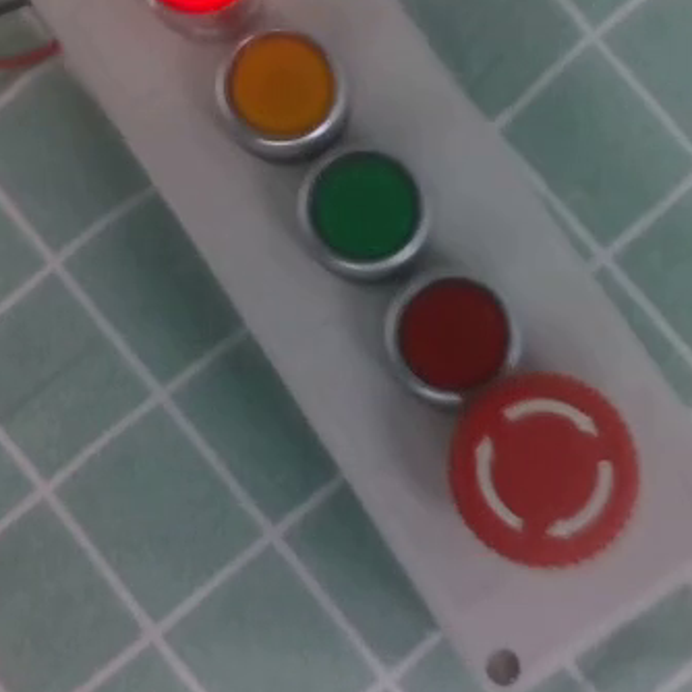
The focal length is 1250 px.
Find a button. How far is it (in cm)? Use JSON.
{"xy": [541, 460], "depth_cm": 25.4}
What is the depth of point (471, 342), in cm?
26.5
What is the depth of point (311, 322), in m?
0.28
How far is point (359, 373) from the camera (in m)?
0.28
